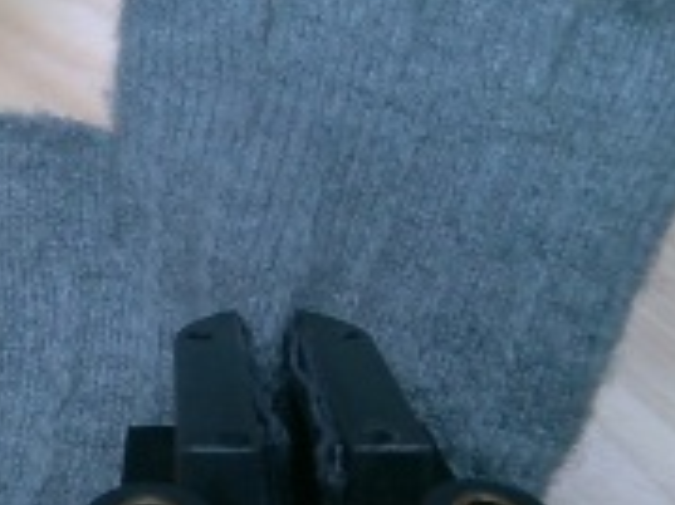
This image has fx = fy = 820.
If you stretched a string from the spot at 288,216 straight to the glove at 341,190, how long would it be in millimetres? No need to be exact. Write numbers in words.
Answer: nine millimetres
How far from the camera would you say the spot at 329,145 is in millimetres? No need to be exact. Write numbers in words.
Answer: one hundred thirty-one millimetres
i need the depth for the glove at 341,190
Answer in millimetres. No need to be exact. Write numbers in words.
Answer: one hundred thirty millimetres
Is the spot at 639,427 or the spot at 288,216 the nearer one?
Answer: the spot at 288,216
